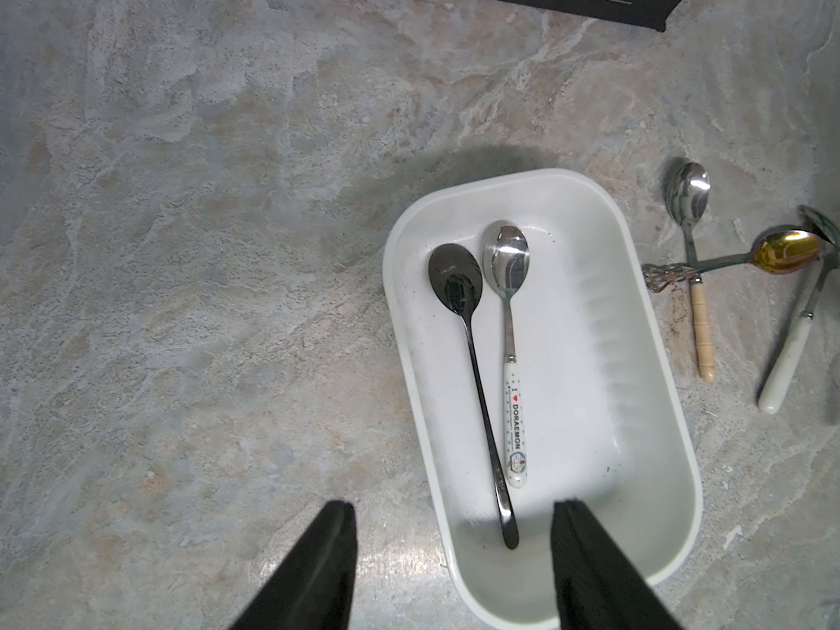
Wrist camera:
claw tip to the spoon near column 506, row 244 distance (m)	0.22
